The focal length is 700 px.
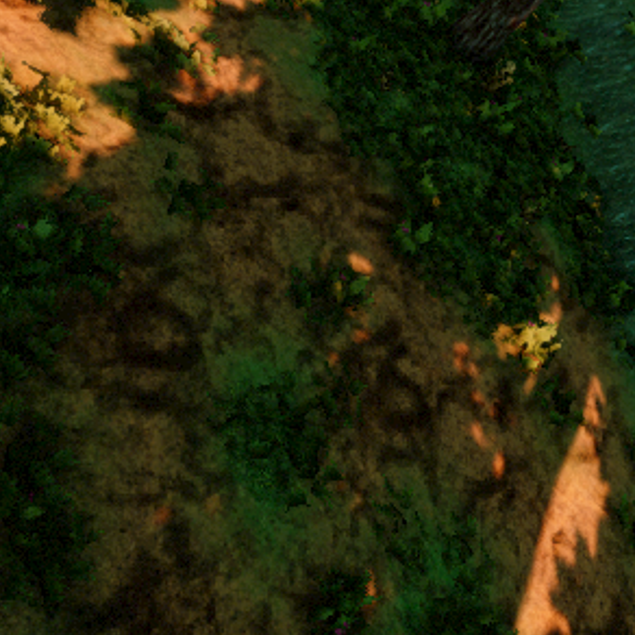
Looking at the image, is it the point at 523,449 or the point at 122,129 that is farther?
the point at 523,449

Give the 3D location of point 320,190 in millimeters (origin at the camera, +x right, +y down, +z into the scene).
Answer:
(28, -1616, 8585)

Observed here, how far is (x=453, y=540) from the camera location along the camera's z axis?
24.5 feet

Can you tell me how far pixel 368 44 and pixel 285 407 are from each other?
6113mm

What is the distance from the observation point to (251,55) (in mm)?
8739

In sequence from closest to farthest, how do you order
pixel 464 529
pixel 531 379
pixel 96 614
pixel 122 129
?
pixel 96 614 < pixel 122 129 < pixel 464 529 < pixel 531 379

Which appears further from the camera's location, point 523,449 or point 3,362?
point 523,449

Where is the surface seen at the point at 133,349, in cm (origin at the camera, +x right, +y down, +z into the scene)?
(-160, 25, 601)

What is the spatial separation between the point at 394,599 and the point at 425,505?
1092mm

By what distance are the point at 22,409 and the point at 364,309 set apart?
4.17 metres

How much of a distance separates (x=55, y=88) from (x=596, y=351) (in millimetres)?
8355

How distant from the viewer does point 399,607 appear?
6711mm

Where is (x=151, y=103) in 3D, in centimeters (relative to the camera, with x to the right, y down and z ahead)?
(-179, -231, 724)

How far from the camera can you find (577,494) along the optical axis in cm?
904

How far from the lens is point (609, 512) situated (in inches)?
365

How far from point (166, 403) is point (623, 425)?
7.14m

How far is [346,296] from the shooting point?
7896 millimetres

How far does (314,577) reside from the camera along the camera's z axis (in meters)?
6.24

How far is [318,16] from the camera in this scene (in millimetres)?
9961

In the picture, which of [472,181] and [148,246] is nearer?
[148,246]

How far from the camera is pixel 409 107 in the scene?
1037 cm

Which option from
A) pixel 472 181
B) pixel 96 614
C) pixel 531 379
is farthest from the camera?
pixel 472 181

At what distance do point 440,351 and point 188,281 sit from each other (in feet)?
11.5
